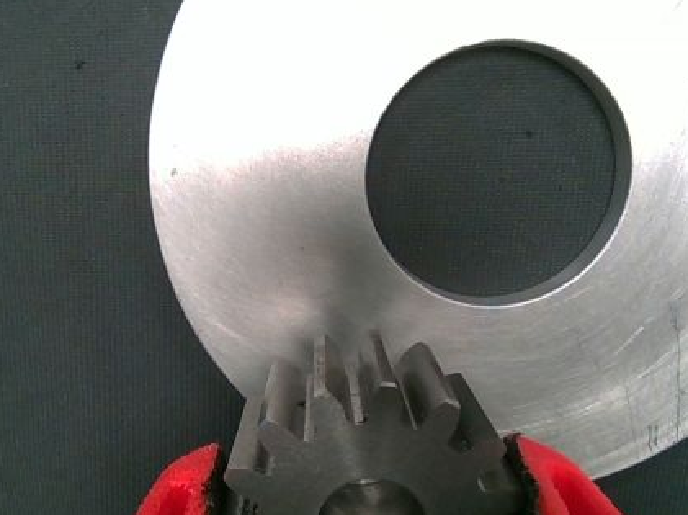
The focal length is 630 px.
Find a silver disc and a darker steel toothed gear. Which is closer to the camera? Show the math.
Silver disc: pixel (687, 13), depth ≈ 11.5 cm
Darker steel toothed gear: pixel (366, 474), depth ≈ 8.3 cm
Comparison: 8.3 < 11.5
Answer: darker steel toothed gear
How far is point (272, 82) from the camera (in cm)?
12.2
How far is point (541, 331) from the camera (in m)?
0.132
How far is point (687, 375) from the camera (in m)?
0.133
